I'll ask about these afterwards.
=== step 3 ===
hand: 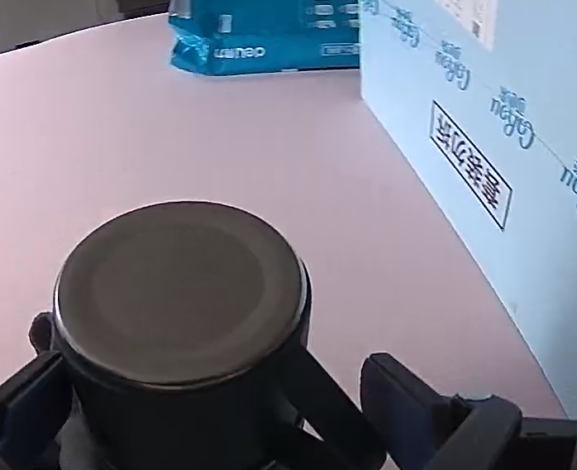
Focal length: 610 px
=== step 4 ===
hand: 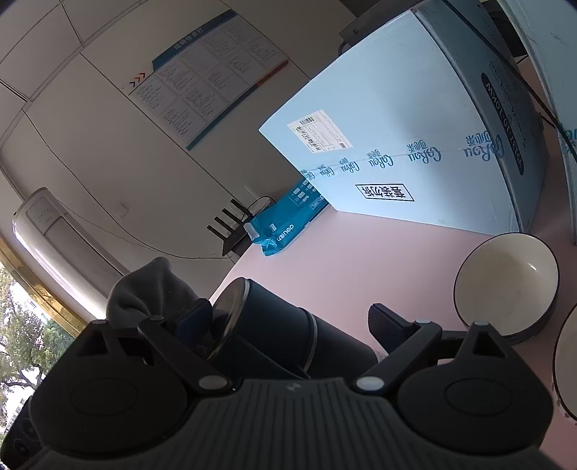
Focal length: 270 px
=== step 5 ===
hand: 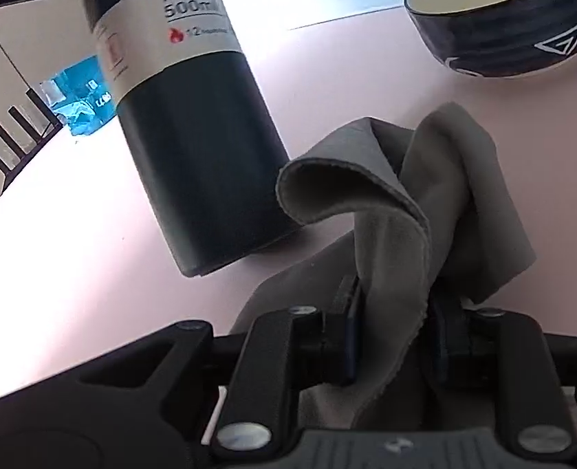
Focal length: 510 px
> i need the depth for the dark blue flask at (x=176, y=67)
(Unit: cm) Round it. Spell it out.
eighteen centimetres
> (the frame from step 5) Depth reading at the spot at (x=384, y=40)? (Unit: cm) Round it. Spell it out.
thirty-five centimetres
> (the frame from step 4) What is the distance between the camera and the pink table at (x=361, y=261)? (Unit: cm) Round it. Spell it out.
forty-six centimetres
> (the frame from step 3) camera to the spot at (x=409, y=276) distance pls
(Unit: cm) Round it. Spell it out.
forty-six centimetres
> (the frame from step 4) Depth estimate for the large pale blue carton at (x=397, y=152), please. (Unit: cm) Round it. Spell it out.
thirty-one centimetres
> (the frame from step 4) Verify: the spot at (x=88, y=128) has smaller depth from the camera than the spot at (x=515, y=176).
nope
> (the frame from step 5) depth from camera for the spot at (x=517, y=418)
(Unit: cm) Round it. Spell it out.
six centimetres
